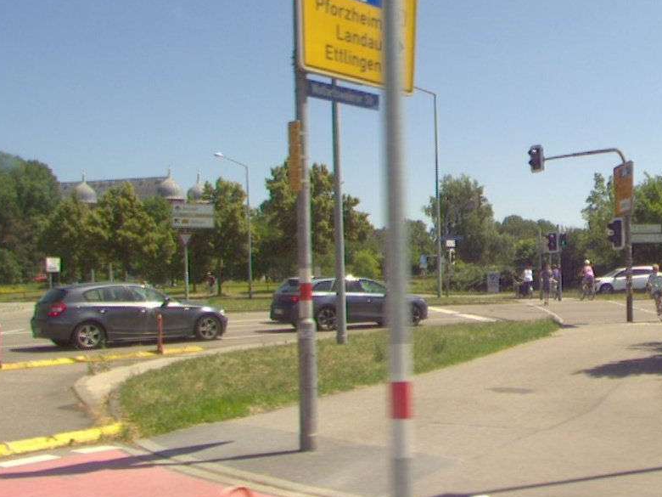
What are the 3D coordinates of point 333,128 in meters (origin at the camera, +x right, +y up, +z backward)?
(0.11, 2.37, -17.78)

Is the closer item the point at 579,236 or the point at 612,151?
the point at 612,151

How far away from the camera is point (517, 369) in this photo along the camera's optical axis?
1268 cm

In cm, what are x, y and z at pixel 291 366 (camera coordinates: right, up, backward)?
(-53, -165, -1249)

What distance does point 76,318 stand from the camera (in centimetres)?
1950

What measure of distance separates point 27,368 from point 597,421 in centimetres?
1092

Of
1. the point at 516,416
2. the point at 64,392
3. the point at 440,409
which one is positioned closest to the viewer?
the point at 516,416

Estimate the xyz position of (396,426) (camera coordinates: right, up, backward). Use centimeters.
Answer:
(67, -175, -852)

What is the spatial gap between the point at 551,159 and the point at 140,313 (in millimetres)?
17187

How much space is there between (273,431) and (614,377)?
498 cm

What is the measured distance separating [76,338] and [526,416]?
1310cm

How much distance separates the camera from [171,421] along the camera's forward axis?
30.3 feet

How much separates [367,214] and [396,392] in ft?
174

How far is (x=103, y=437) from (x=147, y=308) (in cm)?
1148

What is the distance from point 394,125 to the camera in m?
2.27

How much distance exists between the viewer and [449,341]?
17.7 m

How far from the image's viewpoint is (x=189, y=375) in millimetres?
12846

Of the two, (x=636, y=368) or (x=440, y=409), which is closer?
(x=440, y=409)

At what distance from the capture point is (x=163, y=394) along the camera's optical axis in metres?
11.0

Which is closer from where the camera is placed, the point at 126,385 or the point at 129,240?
the point at 126,385

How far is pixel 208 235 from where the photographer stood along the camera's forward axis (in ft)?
228

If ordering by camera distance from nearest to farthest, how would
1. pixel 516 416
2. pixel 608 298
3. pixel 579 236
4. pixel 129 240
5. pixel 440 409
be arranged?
pixel 516 416 → pixel 440 409 → pixel 608 298 → pixel 579 236 → pixel 129 240

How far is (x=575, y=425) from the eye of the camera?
7.74m
